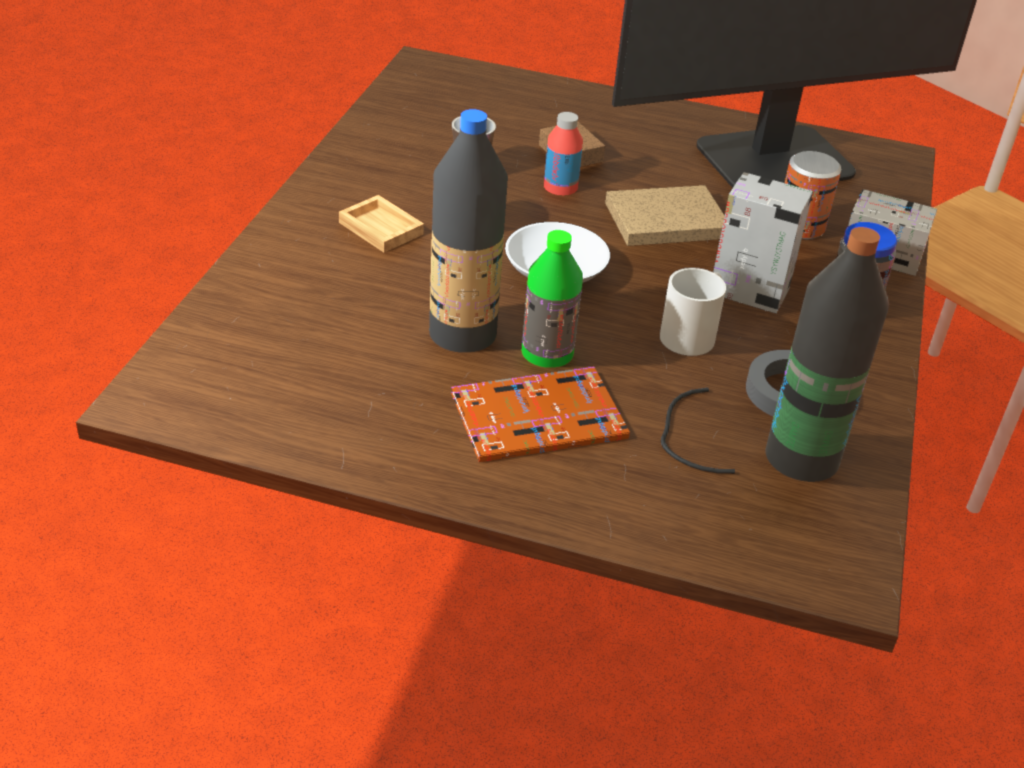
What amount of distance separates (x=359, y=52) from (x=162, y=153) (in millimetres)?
869

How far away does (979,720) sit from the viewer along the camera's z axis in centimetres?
227.7

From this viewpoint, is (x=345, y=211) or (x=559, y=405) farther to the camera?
(x=345, y=211)

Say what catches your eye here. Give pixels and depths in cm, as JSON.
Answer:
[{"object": "monitor", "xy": [778, 62], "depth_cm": 194.4}, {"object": "box", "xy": [761, 240], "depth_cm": 168.4}]

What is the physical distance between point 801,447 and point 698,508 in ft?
0.455

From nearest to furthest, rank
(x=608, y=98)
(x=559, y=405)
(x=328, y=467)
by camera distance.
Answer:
1. (x=328, y=467)
2. (x=559, y=405)
3. (x=608, y=98)

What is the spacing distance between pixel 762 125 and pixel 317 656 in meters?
1.196

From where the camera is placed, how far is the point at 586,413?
153.8 cm

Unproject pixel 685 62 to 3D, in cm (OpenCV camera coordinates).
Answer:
(25.6, -47.4, 188.8)

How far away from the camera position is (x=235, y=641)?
2306mm

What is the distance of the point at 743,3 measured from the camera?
1.857 m

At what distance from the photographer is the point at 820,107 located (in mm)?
4089

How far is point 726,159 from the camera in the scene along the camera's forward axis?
80.31 inches

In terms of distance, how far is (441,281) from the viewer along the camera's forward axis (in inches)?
61.93

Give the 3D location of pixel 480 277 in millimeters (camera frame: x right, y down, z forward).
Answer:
(-38, -130, 1560)

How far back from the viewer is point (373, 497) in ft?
4.657

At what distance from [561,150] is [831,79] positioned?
0.457 metres

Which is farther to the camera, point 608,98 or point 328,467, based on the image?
point 608,98
